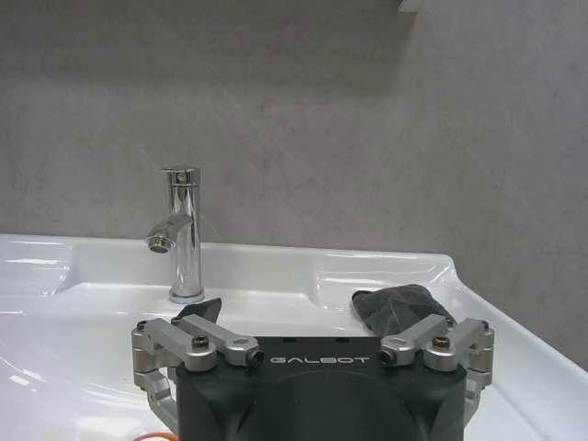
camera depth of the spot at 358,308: 0.487 meters
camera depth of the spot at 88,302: 0.503 meters
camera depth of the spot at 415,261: 0.559 meters
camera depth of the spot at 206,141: 0.555 meters
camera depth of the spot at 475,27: 0.528 meters
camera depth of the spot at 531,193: 0.572 meters
